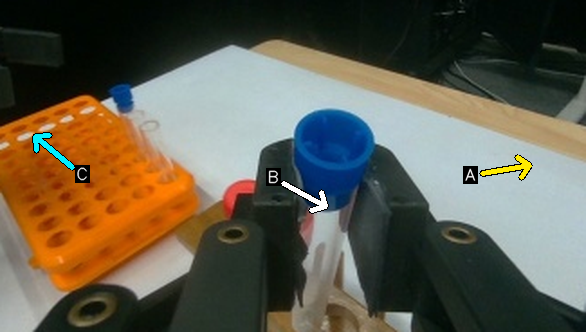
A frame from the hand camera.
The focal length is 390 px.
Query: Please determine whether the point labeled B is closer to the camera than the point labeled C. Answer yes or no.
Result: yes
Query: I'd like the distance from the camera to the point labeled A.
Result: about 37.3cm
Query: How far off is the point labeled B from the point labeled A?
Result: about 35.9cm
